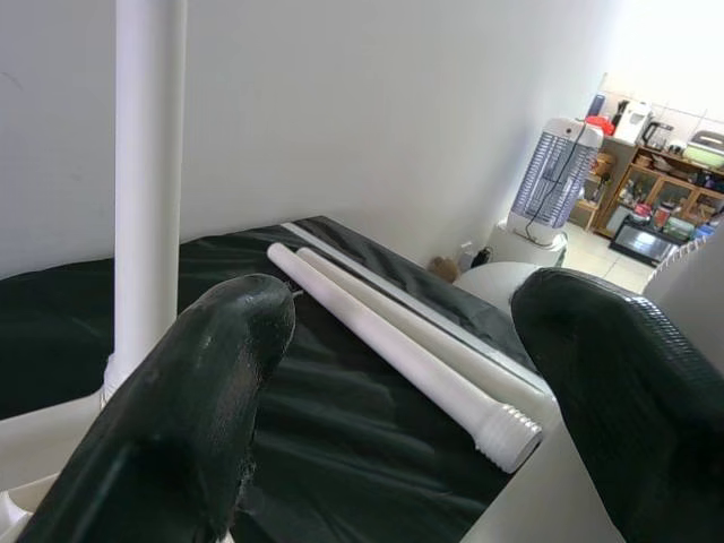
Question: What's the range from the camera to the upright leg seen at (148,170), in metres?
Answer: 0.258

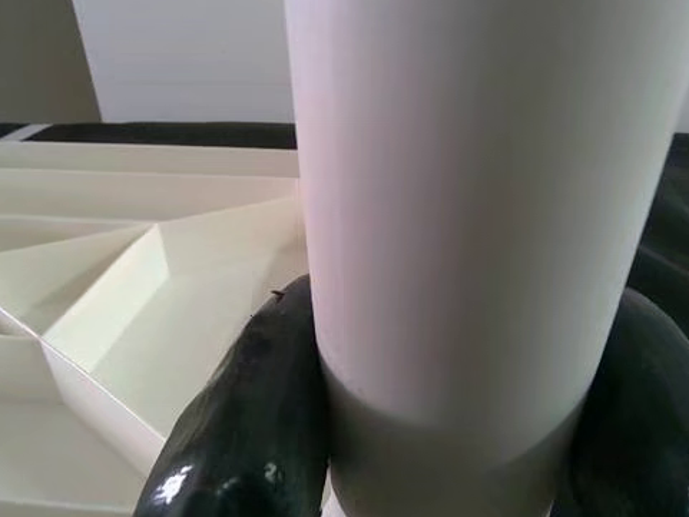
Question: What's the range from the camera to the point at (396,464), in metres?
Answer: 0.068

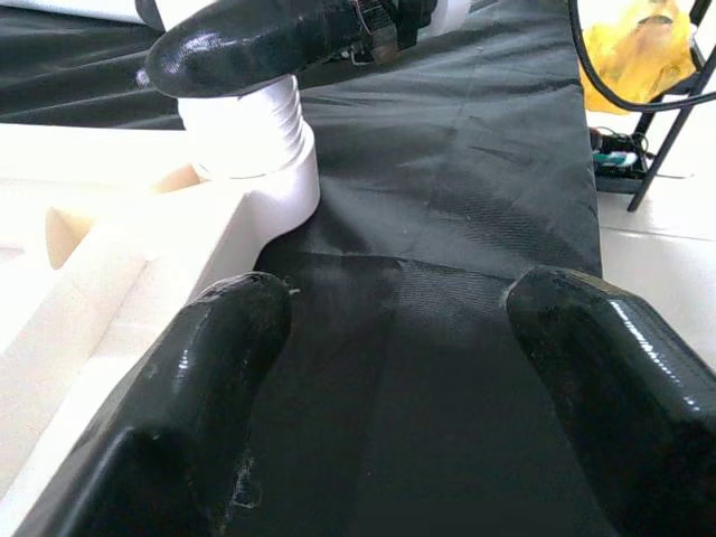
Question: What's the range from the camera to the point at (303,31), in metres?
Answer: 0.141

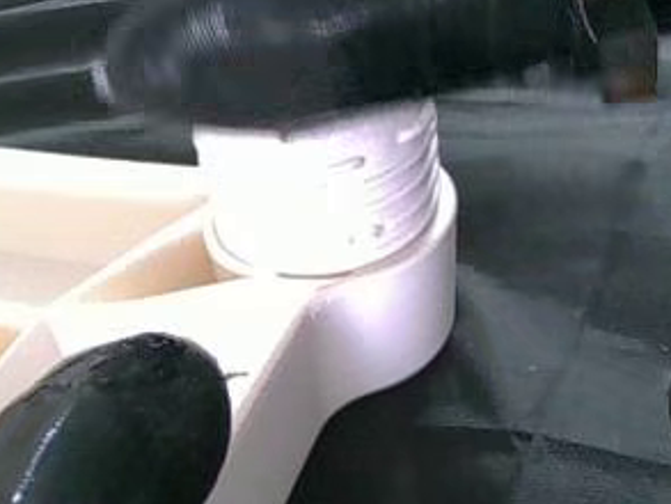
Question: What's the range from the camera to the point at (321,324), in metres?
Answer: 0.221

